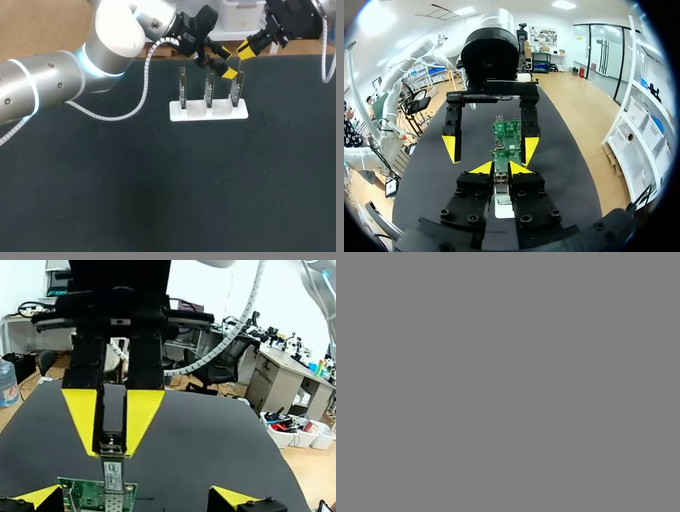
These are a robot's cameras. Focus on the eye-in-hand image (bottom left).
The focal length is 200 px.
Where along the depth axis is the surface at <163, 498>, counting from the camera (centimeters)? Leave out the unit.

28.7

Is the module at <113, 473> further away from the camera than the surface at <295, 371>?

No.

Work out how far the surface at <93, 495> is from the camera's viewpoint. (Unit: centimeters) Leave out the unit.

13.9

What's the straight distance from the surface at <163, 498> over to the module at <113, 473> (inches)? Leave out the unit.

8.3

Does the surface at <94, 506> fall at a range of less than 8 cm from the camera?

No.

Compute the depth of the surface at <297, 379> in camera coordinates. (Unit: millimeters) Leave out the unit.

1736

